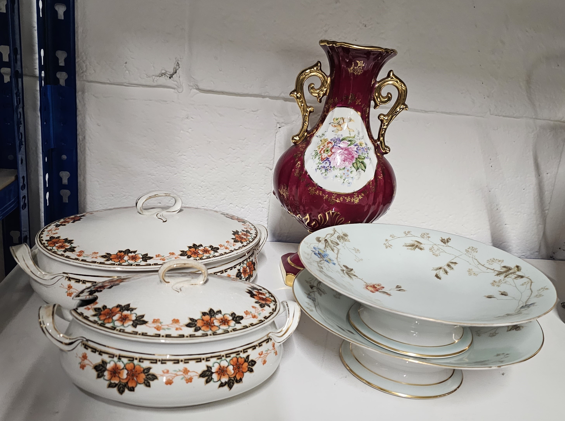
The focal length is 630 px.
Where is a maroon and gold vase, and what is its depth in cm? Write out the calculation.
Pixel: (339, 145)
Edge pixels: (290, 283), (365, 46)
Span in pixels = sqrt((365 - 290)^2 + (283 - 46)^2) = 249 px
Real span: about 30.6 cm
Depth = focal length * real span / span in pixels = 630 * 30.6 / 249 = 77.4 cm
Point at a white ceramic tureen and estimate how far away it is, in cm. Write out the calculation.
Pixel: (172, 337)
Edge pixels: (52, 341), (294, 327)
Span in pixels = sqrt((294 - 52)^2 + (341 - 327)^2) = 242 px
Real span: about 21.2 cm
Depth = focal length * real span / span in pixels = 630 * 21.2 / 242 = 55.2 cm
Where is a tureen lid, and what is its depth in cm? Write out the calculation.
Pixel: (147, 237)
Edge pixels: (35, 240), (259, 233)
Span in pixels = sqrt((259 - 35)^2 + (240 - 233)^2) = 224 px
Real span: about 24.6 cm
Depth = focal length * real span / span in pixels = 630 * 24.6 / 224 = 69.2 cm
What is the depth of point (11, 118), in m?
0.793
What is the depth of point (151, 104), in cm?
87.0
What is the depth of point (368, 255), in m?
0.739
